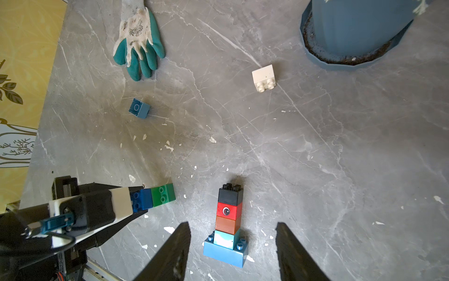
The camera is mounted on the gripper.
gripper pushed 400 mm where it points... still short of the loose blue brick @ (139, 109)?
no
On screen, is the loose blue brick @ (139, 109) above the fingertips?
Yes.
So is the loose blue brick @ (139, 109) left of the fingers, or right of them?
Pretty sure it's left.
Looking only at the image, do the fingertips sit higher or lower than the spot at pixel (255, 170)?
In the image, the fingertips appear lower than the spot at pixel (255, 170).
